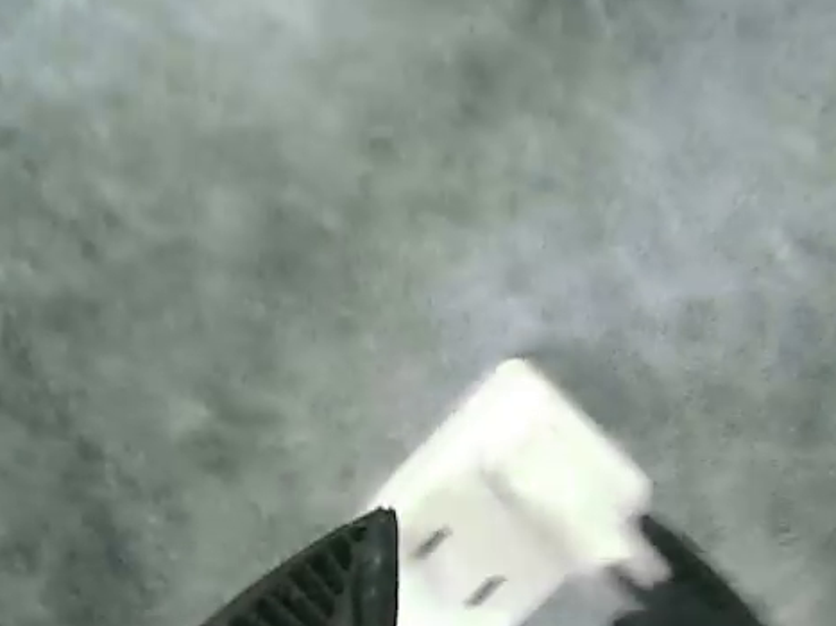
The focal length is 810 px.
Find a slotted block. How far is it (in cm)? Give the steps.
Pixel: (498, 499)
Edge pixels: (439, 426), (528, 615)
Apparent size = sqrt((528 - 439)**2 + (615 - 426)**2) = 209 px
True size ~ 4.2 cm
Distance from the camera = focal length * true size / apparent size = 810 * 4.2 / 209 = 16.3 cm
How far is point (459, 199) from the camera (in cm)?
15.2
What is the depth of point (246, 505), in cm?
15.9
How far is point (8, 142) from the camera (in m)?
0.147
